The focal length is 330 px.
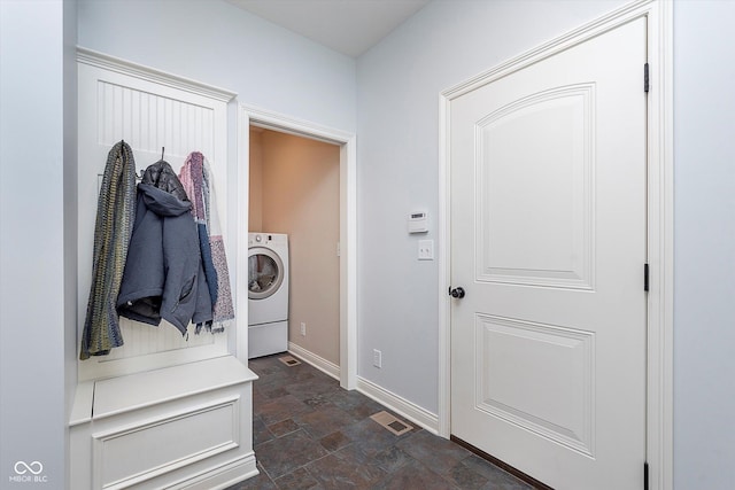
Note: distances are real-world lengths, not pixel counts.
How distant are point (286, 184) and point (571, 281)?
3031mm

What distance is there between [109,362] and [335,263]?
1.67 metres

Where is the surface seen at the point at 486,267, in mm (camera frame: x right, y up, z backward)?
(622, -120, -1748)

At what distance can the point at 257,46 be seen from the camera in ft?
7.18

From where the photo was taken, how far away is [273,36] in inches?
88.9

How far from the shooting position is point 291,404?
92.4 inches

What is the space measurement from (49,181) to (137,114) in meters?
0.81

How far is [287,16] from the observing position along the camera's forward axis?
7.16 feet

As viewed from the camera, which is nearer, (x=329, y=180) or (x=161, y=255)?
(x=161, y=255)

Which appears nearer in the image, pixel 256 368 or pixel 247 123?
pixel 247 123

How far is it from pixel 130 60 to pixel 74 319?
1.33 meters

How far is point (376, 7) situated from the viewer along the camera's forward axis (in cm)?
209

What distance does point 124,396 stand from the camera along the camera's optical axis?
146 centimetres

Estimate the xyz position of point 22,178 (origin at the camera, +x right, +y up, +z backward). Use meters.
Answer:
(-1.10, 0.21, -1.07)

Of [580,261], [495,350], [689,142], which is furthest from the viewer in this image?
[495,350]

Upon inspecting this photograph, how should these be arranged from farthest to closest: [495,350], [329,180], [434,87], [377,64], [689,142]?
[329,180]
[377,64]
[434,87]
[495,350]
[689,142]

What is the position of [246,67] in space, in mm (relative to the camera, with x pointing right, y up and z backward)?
(-776, 1141, -2141)

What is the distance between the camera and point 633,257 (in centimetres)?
126

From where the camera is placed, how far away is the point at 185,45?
1.92m

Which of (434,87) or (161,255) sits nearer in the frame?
(161,255)

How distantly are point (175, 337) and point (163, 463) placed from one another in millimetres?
612

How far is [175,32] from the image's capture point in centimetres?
189

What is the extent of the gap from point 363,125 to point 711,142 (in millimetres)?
1979
